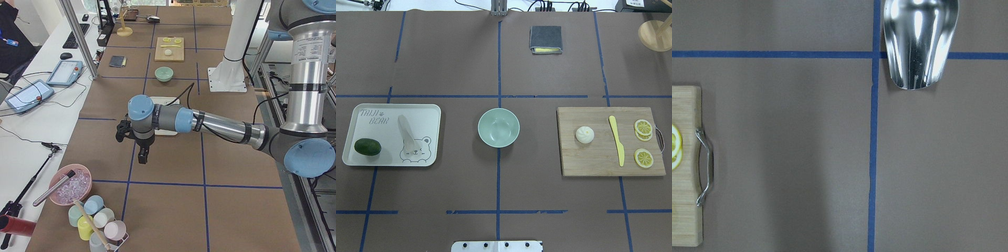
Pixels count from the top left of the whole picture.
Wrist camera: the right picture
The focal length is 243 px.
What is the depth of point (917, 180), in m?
0.362
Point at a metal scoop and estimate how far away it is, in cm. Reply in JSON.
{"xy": [919, 37], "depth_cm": 32.0}
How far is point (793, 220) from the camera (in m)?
0.371
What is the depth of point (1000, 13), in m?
0.346
